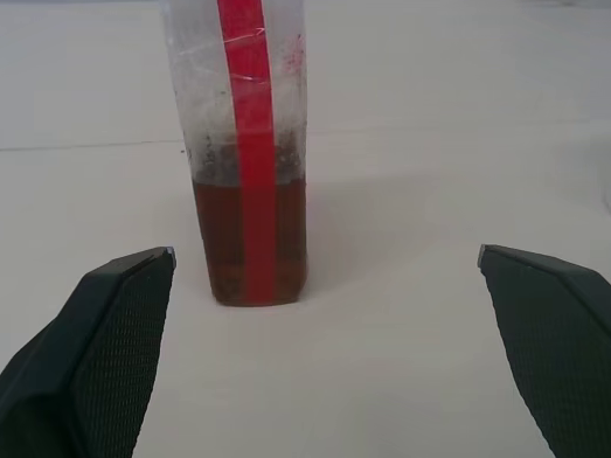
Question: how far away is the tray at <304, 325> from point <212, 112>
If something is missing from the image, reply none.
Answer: none

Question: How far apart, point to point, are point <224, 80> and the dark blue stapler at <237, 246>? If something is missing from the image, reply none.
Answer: none

Question: How far is the drink from me, looking through this camera? If something is missing from the image, reply none.
Answer: Around 17.5 cm.

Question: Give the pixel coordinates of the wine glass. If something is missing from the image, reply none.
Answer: none

